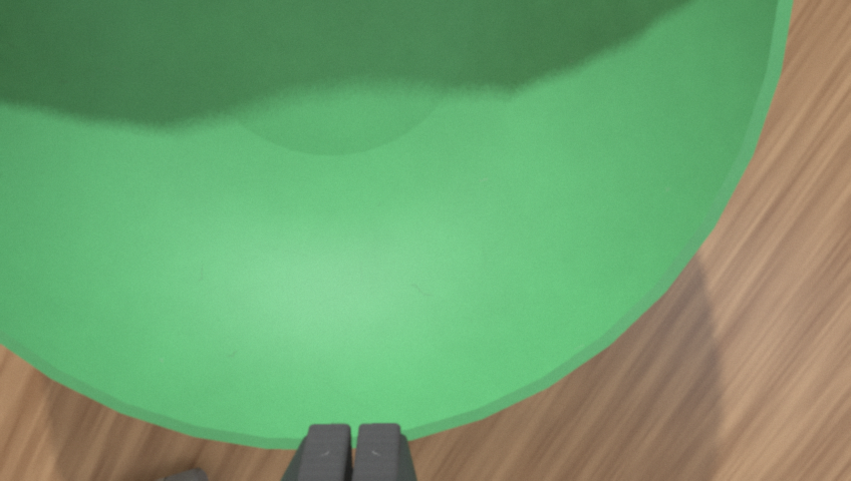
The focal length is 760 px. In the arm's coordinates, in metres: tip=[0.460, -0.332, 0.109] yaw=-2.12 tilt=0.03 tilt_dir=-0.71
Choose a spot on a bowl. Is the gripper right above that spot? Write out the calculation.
Bowl: pixel (358, 195)
Spot straight below the gripper: (380, 258)
Gap right in the picture ~ -0.006 m
Gap up in the picture ~ 0.015 m
Picture right, in the arm's axes = (cos(yaw), sin(yaw)) = (cos(-2.12), sin(-2.12)) = (-0.522, -0.853)
Picture up, in the arm's axes = (-sin(yaw), cos(yaw)) = (0.853, -0.522)
Move = gap right * picture right + gap up * picture up = -0.006 * (-0.522, -0.853) + 0.015 * (0.853, -0.522) = (0.016, -0.003) m
Target = tip + move = (0.460, -0.332) + (0.016, -0.003) = (0.476, -0.335) m
Distance to move = sqrt(0.016**2 + (-0.003)**2) = 0.016 m
Lined up (within 0.02 m)? 0.016 < 0.02, so yes
